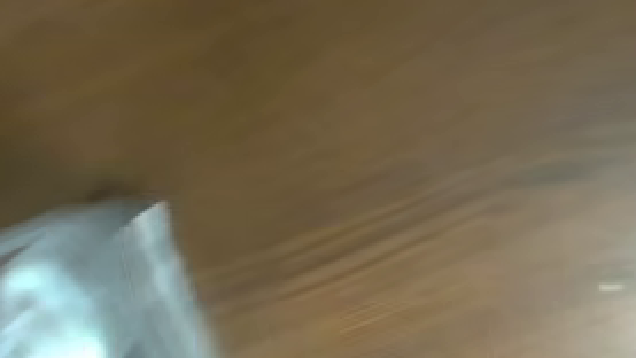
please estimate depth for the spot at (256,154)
~14.5 inches

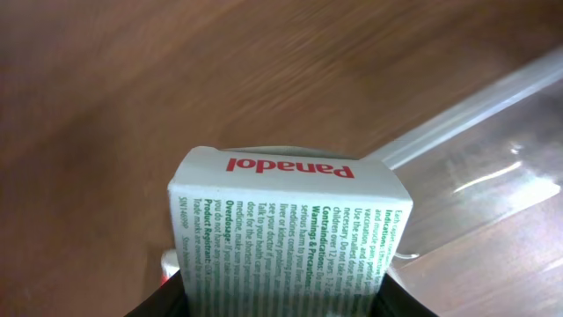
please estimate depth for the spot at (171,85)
~10.8 inches

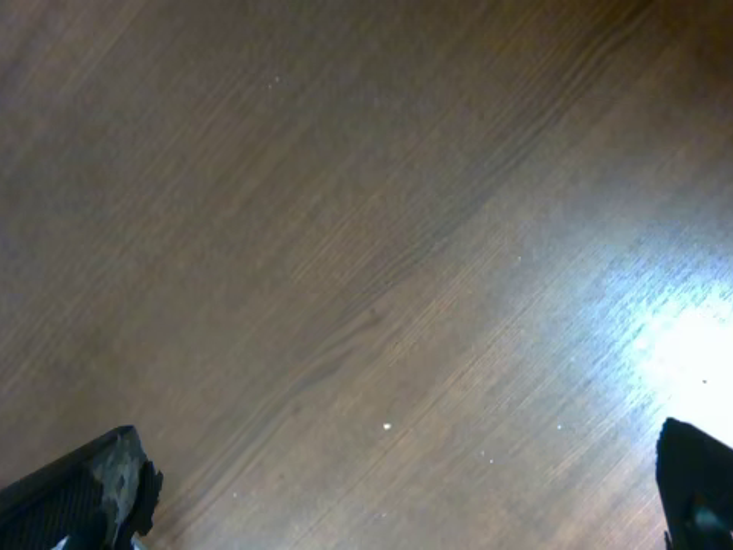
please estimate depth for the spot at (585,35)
~13.5 inches

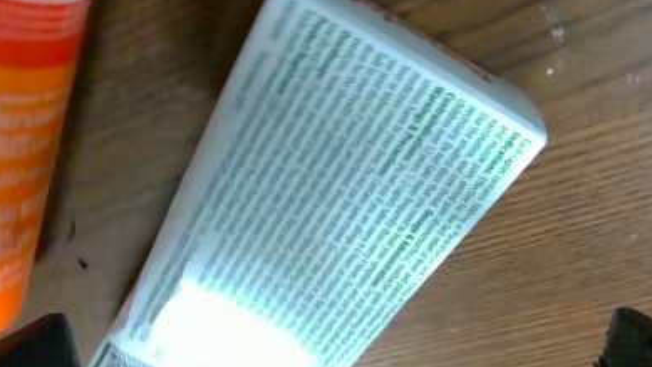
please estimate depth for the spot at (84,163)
~5.2 inches

